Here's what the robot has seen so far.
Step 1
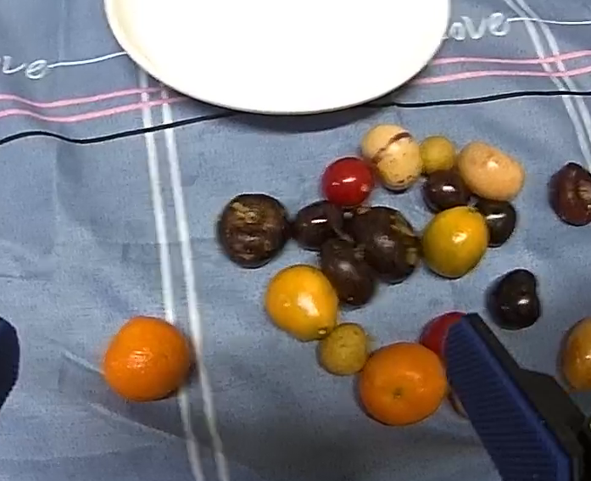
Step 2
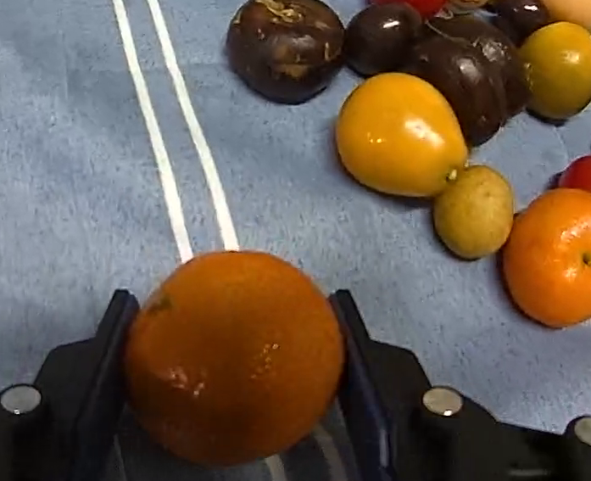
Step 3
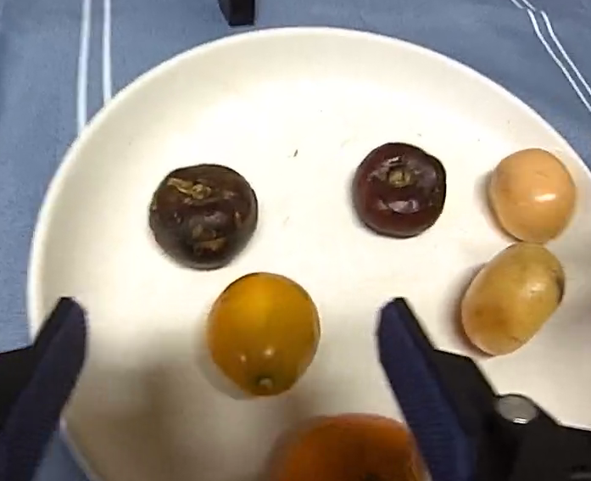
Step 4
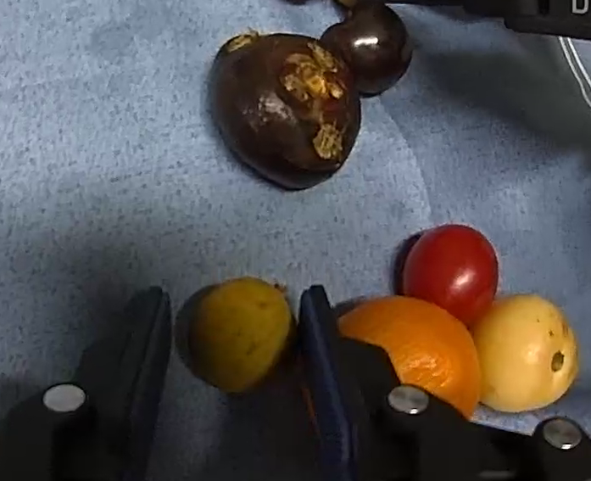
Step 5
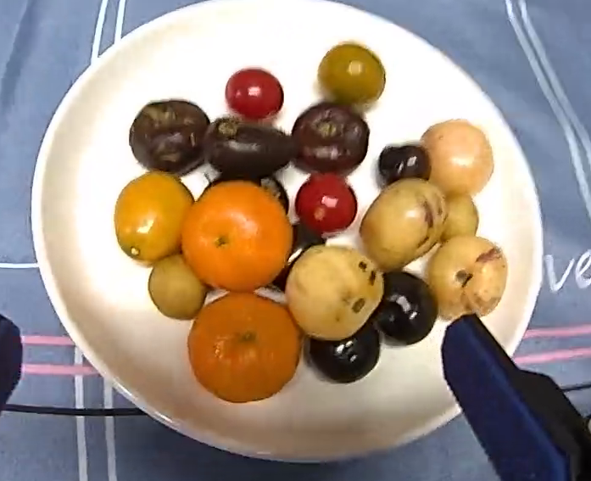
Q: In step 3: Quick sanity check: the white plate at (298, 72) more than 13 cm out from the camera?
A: Yes
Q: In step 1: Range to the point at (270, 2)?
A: About 37.1 cm.
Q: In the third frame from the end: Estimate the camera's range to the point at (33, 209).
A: The point at (33, 209) sits about 20.6 cm away.
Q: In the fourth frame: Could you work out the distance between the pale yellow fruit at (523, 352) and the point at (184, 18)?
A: About 14.5 cm apart.
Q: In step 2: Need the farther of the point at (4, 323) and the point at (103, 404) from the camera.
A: My answer is the point at (4, 323).
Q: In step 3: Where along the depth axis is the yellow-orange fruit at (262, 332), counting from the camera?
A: Estimated at 15.7 cm.
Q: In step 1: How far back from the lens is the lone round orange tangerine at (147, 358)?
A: 24.8 cm or so.
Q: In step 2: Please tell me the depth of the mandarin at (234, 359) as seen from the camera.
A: Depth: 9.0 cm.
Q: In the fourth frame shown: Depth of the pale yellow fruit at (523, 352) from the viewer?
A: I'd estimate 13.6 cm.
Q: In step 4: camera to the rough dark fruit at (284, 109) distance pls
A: Looks like 13.3 cm.
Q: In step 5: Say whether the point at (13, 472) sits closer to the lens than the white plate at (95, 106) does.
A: Yes
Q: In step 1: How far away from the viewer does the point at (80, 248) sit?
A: Looks like 29.6 cm.
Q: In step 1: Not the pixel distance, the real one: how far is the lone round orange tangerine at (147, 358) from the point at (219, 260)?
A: Approximately 8.2 cm.
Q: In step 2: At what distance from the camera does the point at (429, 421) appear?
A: That's 7.7 cm.
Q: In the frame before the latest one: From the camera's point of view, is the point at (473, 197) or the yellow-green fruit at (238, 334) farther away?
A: The point at (473, 197).
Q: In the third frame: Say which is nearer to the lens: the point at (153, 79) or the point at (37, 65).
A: Looks like the point at (153, 79).
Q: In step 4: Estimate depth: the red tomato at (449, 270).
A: Roughly 14.2 cm from the viewpoint.
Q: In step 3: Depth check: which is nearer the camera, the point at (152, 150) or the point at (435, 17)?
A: The point at (152, 150) is in front.
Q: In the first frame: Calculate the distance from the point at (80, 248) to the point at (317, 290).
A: That's roughly 14.4 cm.
